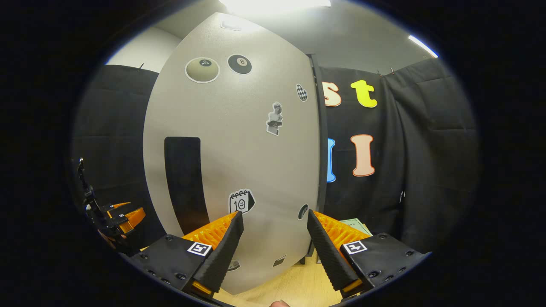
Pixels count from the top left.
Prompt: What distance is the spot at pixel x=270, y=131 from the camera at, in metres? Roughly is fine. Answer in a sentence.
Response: Relative to the camera, the spot at pixel x=270, y=131 sits at a depth of 0.20 metres.

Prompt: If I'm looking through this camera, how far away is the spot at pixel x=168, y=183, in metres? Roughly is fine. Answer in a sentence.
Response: The camera is separated from the spot at pixel x=168, y=183 by 0.10 metres.

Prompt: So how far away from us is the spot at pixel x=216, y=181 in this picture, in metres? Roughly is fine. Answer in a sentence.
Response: The range from the camera to the spot at pixel x=216, y=181 is 0.14 metres.

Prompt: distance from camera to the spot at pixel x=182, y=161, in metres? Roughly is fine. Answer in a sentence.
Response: In camera coordinates, the spot at pixel x=182, y=161 has a depth of 0.11 metres.

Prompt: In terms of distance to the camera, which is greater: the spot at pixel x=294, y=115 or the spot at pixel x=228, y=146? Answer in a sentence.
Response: Comparing the spot at pixel x=228, y=146 and the spot at pixel x=294, y=115, the more distant object is the spot at pixel x=294, y=115.

